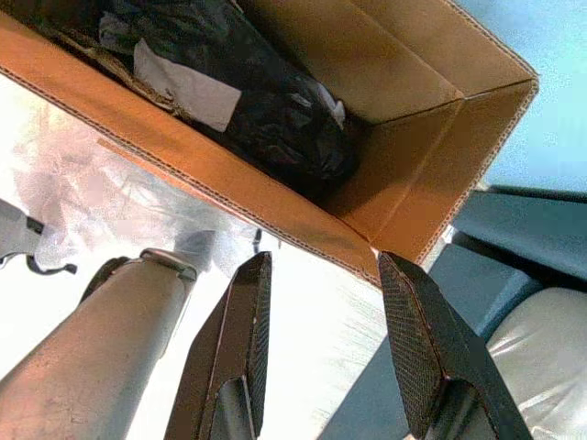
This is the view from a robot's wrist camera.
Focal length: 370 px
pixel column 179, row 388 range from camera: 6.9 cm
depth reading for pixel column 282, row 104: 45.1 cm
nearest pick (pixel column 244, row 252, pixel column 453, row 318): pixel column 453, row 318
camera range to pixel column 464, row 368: 6.8 cm
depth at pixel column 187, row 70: 41.8 cm
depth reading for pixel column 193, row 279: 39.5 cm
